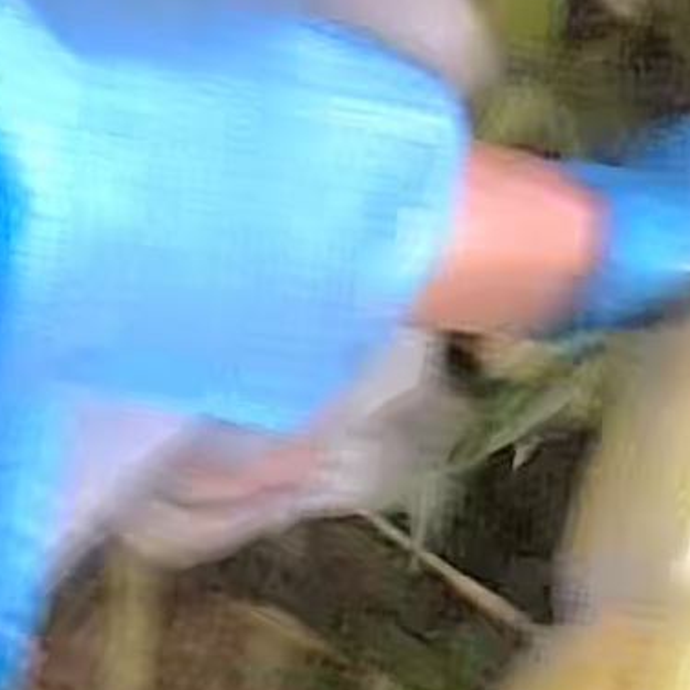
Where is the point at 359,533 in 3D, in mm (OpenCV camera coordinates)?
(9, 110, 826)

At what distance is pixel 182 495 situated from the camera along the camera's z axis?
2.518 ft

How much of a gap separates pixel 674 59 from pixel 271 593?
0.382m

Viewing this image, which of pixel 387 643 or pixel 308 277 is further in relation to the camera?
pixel 387 643

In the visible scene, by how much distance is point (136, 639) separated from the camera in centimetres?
83.2

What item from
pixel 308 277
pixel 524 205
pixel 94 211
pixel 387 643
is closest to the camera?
pixel 94 211

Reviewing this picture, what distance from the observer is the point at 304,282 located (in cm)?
37.1

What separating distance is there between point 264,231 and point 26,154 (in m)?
0.072

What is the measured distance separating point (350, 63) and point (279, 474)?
43.4cm

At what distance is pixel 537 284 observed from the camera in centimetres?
45.0

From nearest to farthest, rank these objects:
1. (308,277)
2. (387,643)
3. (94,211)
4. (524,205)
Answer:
(94,211) < (308,277) < (524,205) < (387,643)

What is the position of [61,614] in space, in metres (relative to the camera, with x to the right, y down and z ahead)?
(-0.167, 0.157, 0.840)

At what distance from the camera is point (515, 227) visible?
44.0 cm

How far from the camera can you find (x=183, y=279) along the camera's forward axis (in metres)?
0.350

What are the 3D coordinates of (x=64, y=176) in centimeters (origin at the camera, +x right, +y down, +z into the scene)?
(-6.2, -3.8, 31.1)

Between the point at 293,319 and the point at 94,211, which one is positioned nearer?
the point at 94,211

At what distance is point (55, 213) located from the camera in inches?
12.43

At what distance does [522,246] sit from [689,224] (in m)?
0.058

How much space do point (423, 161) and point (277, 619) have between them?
500 millimetres

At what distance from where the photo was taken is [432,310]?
1.488ft

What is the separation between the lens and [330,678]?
32.08 inches

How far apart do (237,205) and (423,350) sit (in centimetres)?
43.4

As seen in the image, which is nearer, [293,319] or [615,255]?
[293,319]
